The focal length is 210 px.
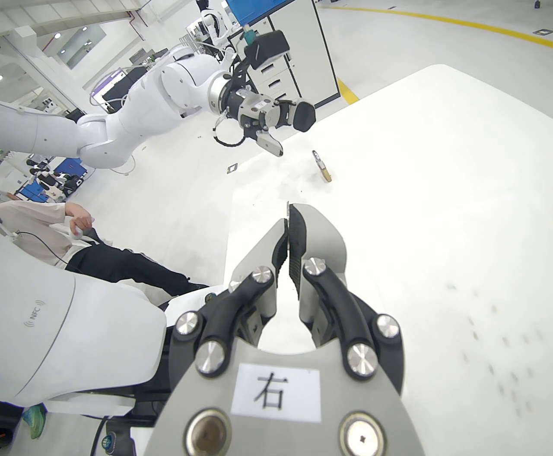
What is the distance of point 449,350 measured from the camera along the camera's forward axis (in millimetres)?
188

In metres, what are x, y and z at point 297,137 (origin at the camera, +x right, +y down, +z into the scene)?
(0.060, -0.216, 0.564)

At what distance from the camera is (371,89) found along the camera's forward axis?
1.97 metres

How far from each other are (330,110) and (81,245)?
229.2cm

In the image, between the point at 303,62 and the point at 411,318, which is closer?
the point at 411,318

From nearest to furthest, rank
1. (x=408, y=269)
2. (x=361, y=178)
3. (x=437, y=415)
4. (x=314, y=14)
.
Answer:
1. (x=437, y=415)
2. (x=408, y=269)
3. (x=361, y=178)
4. (x=314, y=14)

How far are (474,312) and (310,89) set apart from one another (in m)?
2.48

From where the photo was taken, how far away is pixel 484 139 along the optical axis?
0.952ft

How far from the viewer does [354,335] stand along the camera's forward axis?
0.06m

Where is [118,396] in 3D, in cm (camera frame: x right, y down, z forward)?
(-29.1, 33.4, 34.6)

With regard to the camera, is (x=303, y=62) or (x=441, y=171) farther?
(x=303, y=62)

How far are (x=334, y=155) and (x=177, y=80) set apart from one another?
32.9cm

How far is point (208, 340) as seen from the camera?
6.3cm

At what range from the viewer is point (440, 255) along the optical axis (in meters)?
0.24

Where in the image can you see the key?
[288,208]

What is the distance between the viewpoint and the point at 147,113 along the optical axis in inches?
15.81

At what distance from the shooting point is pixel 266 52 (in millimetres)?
282

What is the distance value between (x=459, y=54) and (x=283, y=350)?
2.59 meters
